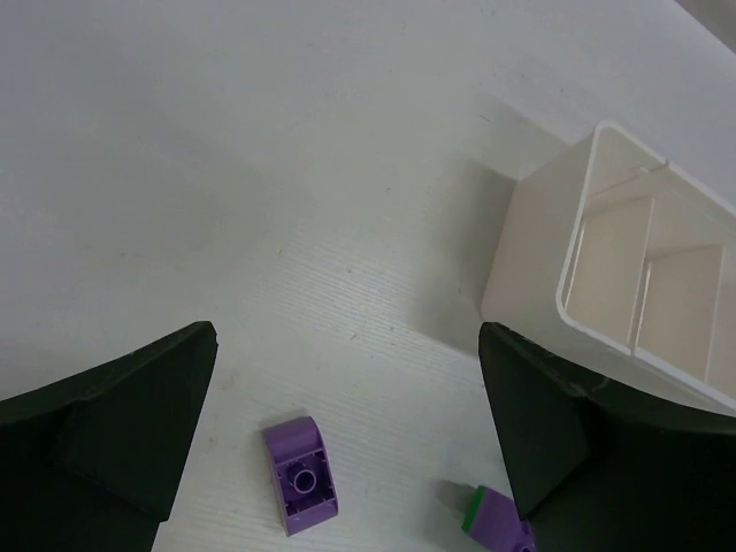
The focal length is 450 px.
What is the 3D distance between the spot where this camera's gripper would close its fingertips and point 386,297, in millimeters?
166

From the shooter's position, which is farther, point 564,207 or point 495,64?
point 495,64

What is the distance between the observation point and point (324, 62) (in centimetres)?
31.9

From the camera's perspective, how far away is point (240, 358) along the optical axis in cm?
27.3

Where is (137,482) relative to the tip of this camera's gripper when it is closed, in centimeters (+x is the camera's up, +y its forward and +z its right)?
(-2.8, -5.1, -4.5)

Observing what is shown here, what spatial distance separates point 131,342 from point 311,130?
17.6cm

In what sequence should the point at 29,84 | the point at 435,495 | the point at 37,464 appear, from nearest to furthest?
the point at 37,464 → the point at 29,84 → the point at 435,495

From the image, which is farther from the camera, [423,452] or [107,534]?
[423,452]

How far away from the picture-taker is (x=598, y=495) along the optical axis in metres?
0.075

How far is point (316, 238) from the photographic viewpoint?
0.301 m

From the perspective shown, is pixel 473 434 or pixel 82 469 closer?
pixel 82 469

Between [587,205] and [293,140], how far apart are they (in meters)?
0.245

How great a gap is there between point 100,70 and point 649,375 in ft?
1.308

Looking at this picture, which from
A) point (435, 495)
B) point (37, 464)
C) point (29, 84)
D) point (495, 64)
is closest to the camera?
point (37, 464)

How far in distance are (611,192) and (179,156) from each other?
1.026 feet

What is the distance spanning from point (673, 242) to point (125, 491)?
42.7cm

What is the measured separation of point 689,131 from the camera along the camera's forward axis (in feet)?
1.564

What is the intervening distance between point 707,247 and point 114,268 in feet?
1.443

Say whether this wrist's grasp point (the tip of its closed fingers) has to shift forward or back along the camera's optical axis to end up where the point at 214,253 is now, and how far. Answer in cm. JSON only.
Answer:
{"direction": "forward", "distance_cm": 12.5}

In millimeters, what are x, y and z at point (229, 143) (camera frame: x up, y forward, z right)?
(89, 286, -90)

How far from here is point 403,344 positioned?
315 mm

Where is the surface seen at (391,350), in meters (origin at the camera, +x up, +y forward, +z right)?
(-0.047, 0.311, 0.015)

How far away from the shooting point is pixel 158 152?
10.59 inches

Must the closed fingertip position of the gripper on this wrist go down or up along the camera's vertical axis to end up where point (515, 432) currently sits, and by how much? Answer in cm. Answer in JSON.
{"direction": "down", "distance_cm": 2.2}

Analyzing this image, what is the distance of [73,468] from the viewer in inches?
3.02

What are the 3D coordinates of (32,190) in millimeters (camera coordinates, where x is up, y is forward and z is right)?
(50, 242, -184)

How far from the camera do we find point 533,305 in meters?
0.276
